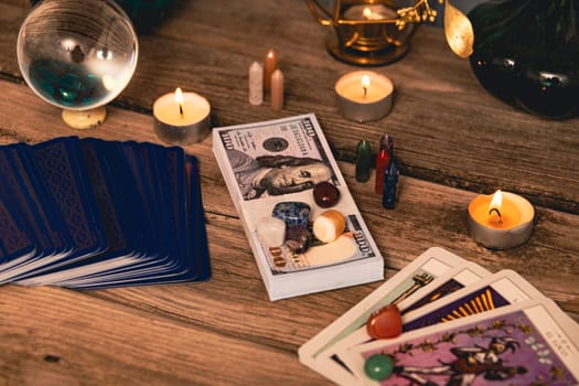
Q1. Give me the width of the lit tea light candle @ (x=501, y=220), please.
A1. 0.038 meters

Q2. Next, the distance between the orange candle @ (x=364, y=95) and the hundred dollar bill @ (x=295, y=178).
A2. 0.105 meters

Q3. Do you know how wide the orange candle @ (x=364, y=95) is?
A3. 0.038 meters

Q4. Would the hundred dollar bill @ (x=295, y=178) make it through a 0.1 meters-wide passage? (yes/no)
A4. yes

